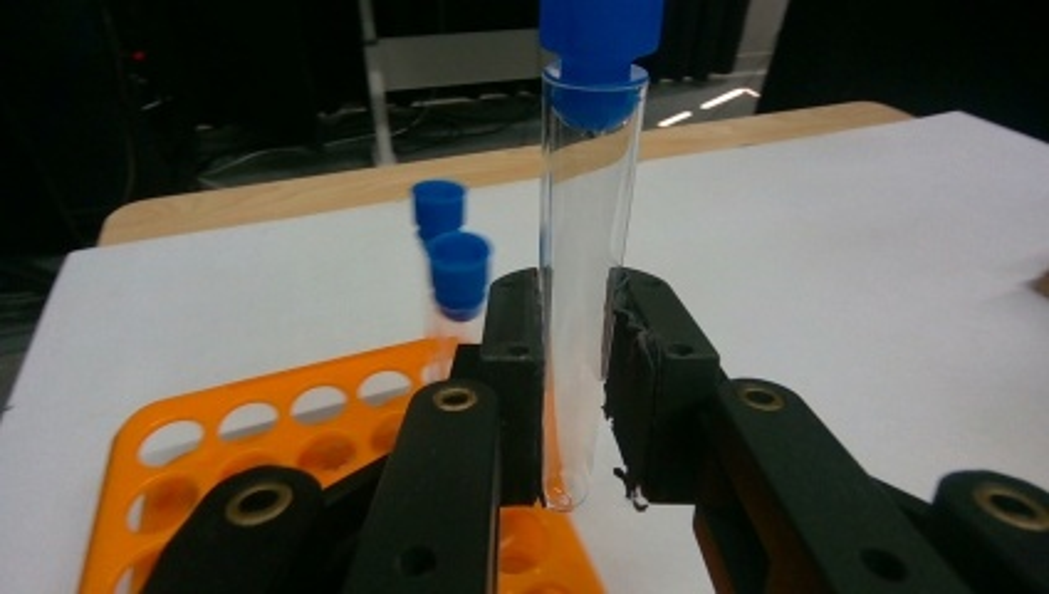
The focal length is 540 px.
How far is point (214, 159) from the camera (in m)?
1.75
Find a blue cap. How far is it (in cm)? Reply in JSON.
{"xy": [461, 251], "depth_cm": 13.7}
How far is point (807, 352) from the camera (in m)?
0.28
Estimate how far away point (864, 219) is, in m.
0.39
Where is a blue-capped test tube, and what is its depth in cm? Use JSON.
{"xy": [599, 30], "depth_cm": 5.9}
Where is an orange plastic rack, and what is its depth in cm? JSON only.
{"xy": [216, 439], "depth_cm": 17.0}
